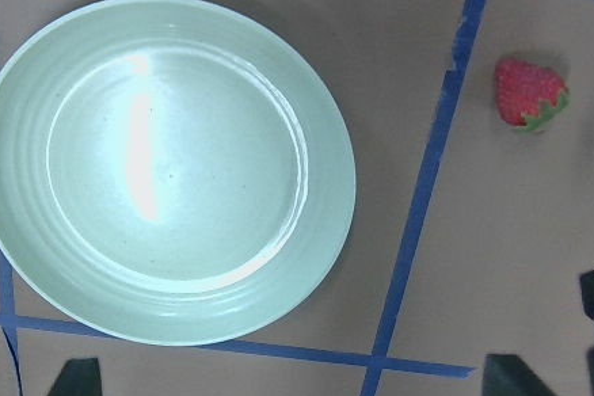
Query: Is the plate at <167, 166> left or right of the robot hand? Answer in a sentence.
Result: In the photo, the plate at <167, 166> is found to the left of the gripper.
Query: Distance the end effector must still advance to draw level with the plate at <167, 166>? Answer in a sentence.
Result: Counting only the direction the gripper points, the plate at <167, 166> is ahead of the jaw tips by 19 centimeters.
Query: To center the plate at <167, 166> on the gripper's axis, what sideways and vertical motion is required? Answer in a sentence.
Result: The in-plane displacement from the gripper axis to the plate at <167, 166> amounts to 6 centimeters left and 3 centimeters up.
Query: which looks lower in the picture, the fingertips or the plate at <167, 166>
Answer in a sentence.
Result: The fingertips are lower in the picture.
